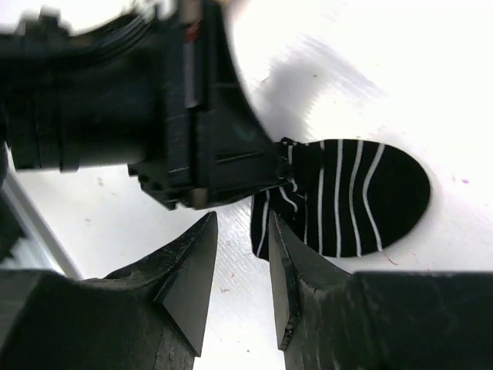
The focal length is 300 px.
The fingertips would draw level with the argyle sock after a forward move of 0.043 m.
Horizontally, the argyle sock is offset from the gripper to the right.
